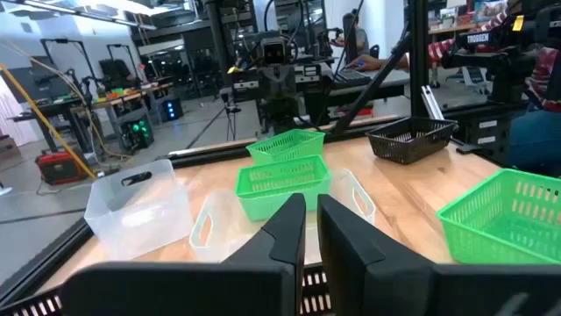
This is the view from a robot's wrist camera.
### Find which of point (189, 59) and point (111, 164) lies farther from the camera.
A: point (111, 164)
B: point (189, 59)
B: point (189, 59)

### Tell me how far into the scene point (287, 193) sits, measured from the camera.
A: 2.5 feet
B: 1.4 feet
B: 1.4 feet

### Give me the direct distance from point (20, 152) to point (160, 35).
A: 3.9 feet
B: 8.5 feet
B: 8.5 feet

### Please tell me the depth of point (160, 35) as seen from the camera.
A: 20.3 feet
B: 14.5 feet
B: 14.5 feet

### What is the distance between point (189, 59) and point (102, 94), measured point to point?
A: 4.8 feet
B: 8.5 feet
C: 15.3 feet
A: 4.8 feet

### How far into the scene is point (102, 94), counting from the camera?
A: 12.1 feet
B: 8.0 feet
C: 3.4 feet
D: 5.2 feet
A: 12.1 feet

